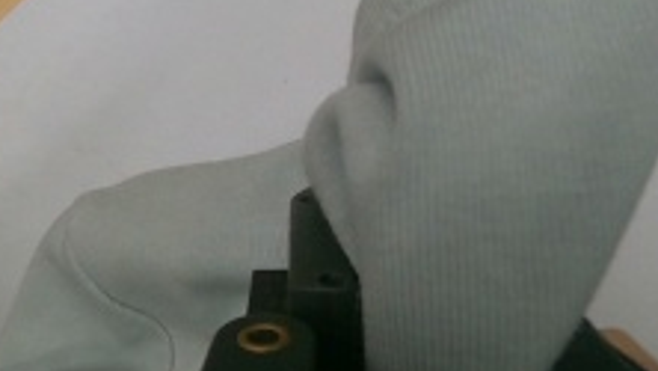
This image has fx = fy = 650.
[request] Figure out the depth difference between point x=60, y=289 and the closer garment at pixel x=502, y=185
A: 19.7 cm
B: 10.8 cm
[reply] A: 19.7 cm
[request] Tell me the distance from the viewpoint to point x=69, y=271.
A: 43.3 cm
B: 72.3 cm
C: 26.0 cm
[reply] C: 26.0 cm
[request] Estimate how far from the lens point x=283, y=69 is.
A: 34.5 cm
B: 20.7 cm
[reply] A: 34.5 cm
